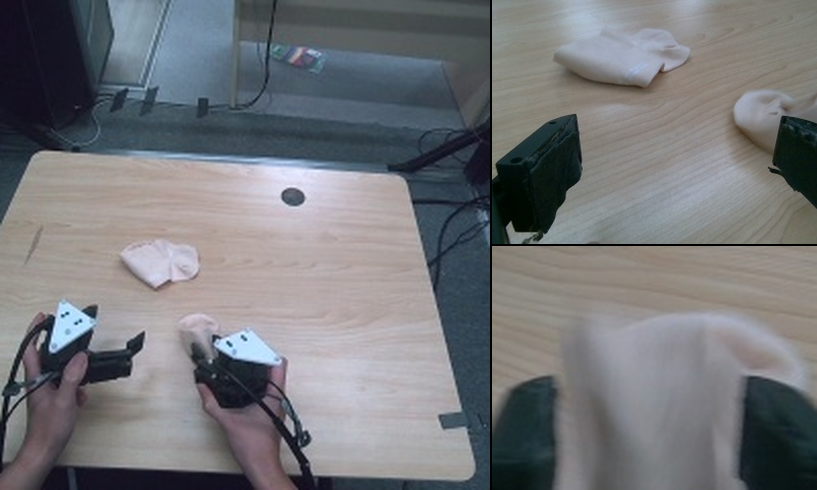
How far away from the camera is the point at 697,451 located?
0.132 m

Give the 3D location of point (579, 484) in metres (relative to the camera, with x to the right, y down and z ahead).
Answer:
(-0.020, 0.031, 0.132)

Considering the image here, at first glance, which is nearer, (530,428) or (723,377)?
(530,428)

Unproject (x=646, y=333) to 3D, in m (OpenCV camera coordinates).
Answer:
(-0.003, -0.012, 0.177)

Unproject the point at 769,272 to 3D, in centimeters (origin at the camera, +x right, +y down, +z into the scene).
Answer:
(4.2, -3.5, 19.3)

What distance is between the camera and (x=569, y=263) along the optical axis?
0.214 metres

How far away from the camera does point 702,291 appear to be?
0.191 meters

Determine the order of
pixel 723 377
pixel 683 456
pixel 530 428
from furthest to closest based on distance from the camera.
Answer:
pixel 723 377 → pixel 683 456 → pixel 530 428

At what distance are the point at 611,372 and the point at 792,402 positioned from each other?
8.4 centimetres

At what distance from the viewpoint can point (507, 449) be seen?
73 millimetres

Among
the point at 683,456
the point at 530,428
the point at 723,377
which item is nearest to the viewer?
the point at 530,428

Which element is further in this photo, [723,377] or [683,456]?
[723,377]

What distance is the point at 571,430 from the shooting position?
152 millimetres

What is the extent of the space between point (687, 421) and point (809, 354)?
48 mm

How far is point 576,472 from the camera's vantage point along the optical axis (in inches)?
5.37

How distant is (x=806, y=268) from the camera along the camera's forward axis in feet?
0.630

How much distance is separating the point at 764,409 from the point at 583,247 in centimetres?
15.2

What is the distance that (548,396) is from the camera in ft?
0.310

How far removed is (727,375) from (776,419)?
0.076 metres

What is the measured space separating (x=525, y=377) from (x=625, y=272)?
2.42 inches

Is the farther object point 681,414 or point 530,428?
point 681,414

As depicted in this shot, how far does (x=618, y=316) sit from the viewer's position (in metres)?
0.187

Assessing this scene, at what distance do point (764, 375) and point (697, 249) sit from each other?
73 millimetres
